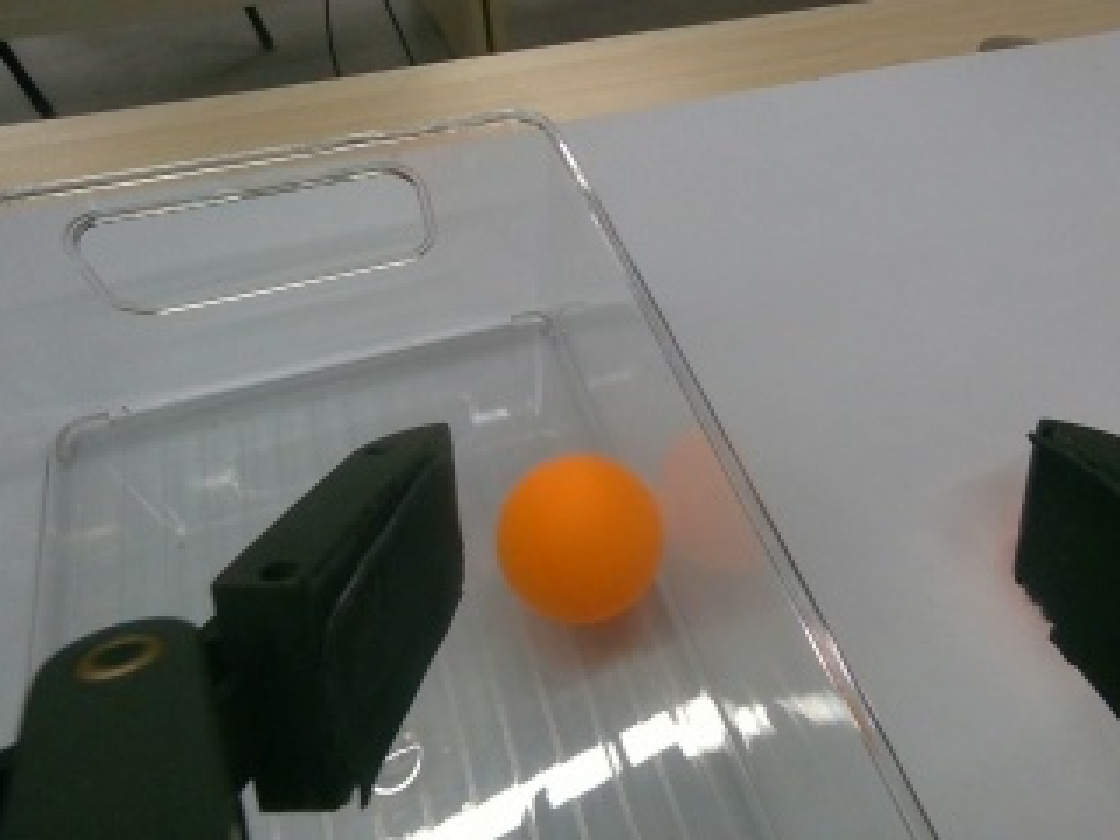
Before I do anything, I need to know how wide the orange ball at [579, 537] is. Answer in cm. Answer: 4 cm
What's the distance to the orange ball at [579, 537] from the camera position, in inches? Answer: 7 in
